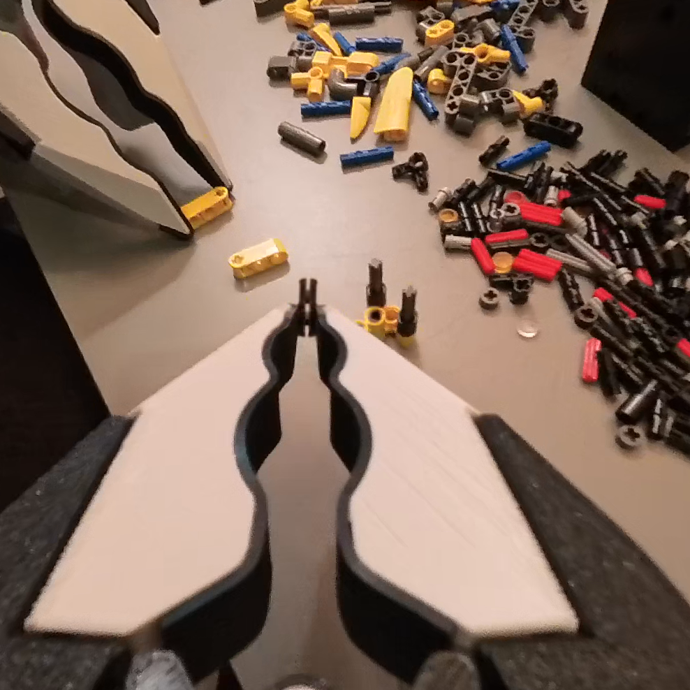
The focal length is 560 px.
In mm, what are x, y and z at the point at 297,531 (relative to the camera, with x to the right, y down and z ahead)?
(-16, 61, 180)

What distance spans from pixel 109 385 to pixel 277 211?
0.102 m

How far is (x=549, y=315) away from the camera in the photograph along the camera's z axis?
214 millimetres

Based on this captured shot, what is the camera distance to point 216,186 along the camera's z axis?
24.8 cm

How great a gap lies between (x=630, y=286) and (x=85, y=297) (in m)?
0.213

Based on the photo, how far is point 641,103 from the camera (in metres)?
0.250

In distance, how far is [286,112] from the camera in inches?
10.98

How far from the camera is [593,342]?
202 mm

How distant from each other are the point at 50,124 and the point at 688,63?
0.239 m

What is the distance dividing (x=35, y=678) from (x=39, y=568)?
0.57 inches

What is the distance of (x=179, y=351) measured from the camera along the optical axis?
0.216 meters

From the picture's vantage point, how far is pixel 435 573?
0.229 feet

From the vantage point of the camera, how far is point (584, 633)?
6.4 centimetres

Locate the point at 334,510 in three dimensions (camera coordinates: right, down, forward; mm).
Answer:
(-4, 56, 185)

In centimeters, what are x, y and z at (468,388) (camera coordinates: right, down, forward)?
(4.3, 1.6, 20.1)

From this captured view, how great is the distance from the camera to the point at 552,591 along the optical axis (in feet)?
0.225

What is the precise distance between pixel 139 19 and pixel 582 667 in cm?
25.3
